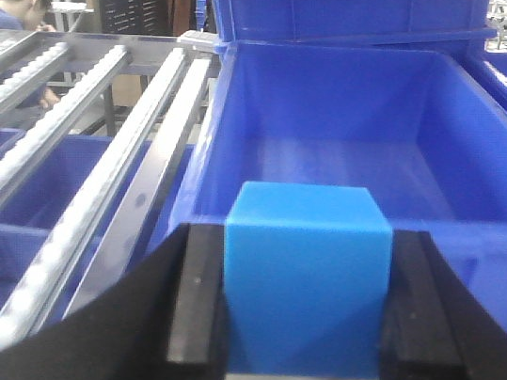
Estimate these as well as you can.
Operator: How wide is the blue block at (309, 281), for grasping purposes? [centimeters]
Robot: Approximately 3.4 cm.
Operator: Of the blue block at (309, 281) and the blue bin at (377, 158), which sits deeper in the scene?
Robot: The blue bin is the farther one.
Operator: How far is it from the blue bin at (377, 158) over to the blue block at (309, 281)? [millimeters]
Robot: Somewhere around 694 mm.
